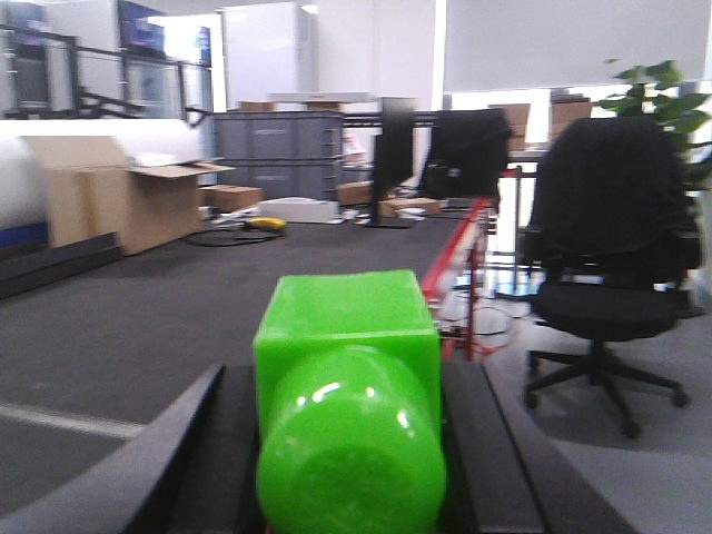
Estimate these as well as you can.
Query: In this photo, does the spot at pixel (692, 395) lie less than 480 cm from the point the shot was taken from?
Result: yes
Query: Am I right that the spot at pixel (79, 418) is closer to the camera than the spot at pixel (65, 237), or not?
Result: yes
Query: What's the as-the-crow-flies distance from the spot at pixel (292, 468) to the cardboard box located at (124, 200) (cm)?
Result: 161.5
